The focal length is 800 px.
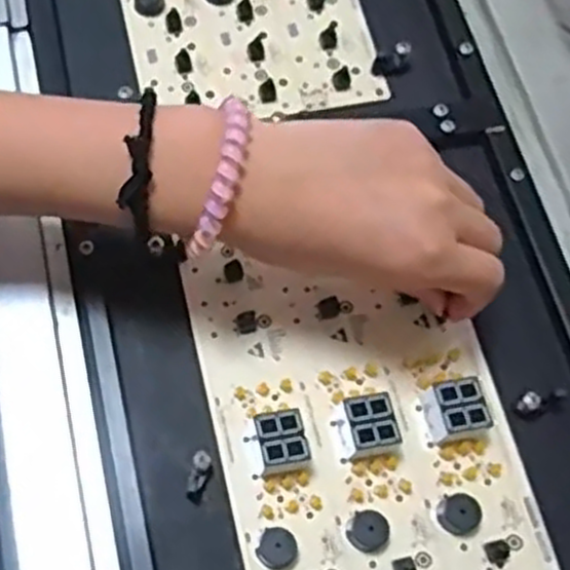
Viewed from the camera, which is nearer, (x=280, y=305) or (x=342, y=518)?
(x=342, y=518)

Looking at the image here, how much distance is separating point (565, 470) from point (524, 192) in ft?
0.462

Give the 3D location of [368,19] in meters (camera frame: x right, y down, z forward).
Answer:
(0.043, -0.148, 0.484)

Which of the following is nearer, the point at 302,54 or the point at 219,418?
the point at 219,418

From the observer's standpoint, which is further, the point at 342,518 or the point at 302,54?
the point at 302,54

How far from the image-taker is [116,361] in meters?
0.373

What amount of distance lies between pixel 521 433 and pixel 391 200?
0.448 ft

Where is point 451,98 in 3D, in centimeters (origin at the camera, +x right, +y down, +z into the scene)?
(8.4, -9.7, 45.7)

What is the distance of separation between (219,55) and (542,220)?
0.191m

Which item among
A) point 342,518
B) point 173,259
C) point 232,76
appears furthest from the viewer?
point 232,76

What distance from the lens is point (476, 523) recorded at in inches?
14.14

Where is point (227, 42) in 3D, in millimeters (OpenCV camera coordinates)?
(-35, -134, 465)

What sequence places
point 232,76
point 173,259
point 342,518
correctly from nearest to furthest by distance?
point 342,518 < point 173,259 < point 232,76

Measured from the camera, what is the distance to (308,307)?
401mm

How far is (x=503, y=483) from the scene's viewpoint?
377mm

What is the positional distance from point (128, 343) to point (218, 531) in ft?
0.322

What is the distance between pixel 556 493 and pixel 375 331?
0.352 feet

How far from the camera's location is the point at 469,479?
37.4cm

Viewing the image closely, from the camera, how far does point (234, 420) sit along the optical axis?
0.370 metres

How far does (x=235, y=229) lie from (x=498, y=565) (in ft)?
0.609

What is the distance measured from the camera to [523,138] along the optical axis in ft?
1.476

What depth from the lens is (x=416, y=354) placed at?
398mm

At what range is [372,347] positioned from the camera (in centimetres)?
39.6
